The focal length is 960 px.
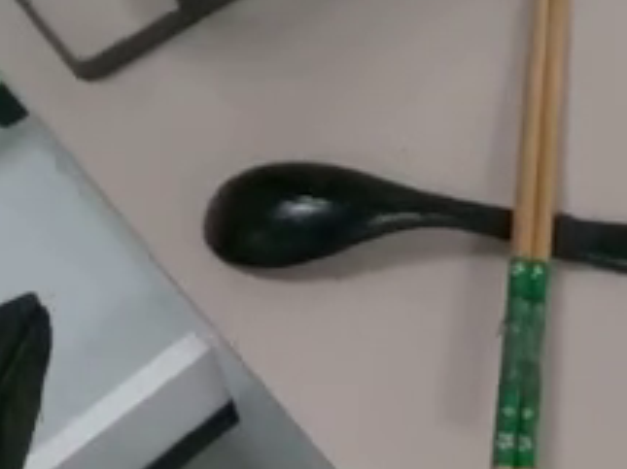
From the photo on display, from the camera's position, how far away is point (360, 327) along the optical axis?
30.3 cm

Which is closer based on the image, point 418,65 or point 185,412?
point 418,65

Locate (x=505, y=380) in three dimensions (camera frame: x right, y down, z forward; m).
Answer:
(0.056, 0.043, 0.272)

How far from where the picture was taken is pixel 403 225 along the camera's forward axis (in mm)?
307

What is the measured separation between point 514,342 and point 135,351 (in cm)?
47.3

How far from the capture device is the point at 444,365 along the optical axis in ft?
0.977

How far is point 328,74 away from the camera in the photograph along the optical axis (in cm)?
33.9

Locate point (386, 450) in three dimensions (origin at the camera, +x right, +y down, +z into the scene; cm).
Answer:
(2.2, 6.7, 28.8)

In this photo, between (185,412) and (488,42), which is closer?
(488,42)

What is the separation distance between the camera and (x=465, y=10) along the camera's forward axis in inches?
13.74

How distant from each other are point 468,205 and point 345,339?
0.059m

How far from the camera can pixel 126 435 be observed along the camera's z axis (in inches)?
24.42

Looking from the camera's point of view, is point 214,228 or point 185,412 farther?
point 185,412

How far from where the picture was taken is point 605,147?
0.328 meters

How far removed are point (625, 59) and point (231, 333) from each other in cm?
17.0

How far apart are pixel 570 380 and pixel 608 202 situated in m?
0.064

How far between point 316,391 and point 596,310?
9.5 centimetres

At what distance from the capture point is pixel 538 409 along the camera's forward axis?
273mm

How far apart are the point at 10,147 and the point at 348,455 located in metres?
0.563

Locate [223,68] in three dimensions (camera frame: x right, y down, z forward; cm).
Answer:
(-3.1, -5.6, 34.0)

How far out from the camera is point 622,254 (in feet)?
1.006
